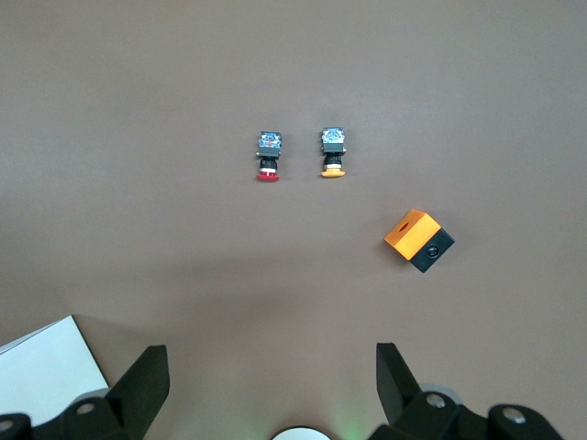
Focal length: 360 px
[request] Camera-to-point (326,70) range? Report lengths in inches.
[reply] 23.1
[request] For this image, determine the depth of point (296,242). Report lengths in inches.
[reply] 24.6
[request] From the viewpoint of this shot, is point (10,240) under 60 inches away?
[reply] yes
[request] Please report the distance between the lens and point (343,271). Report lengths in inches.
[reply] 24.8
[request] If you measured straight from point (25,269) to point (268,249) with a ruler, what would you get? Report lengths in inches.
[reply] 17.8
[request] What's the distance to point (213,38) from the camera position? Report lengths in inches.
[reply] 23.0
[request] Range to point (25,269)? Report lengths in inches.
[reply] 25.4
[request] In this picture, how far from the camera is point (268,249)? Report lengths in inches.
[reply] 24.7
